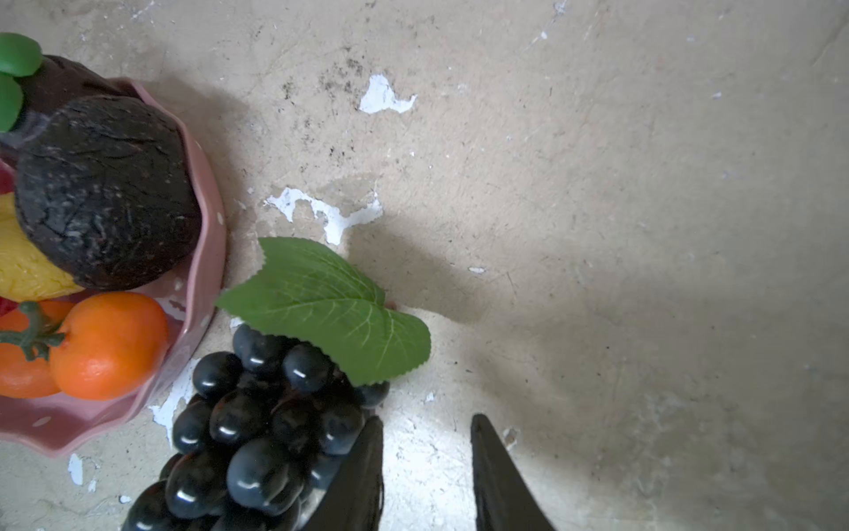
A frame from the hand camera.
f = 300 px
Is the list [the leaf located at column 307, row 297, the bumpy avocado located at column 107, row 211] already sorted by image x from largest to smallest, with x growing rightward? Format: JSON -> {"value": "yes"}
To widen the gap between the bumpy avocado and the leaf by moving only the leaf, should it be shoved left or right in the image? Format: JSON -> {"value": "right"}
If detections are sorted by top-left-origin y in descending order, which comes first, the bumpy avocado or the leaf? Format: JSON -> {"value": "the leaf"}
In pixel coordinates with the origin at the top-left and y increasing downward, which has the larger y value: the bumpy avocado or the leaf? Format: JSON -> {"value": "the leaf"}
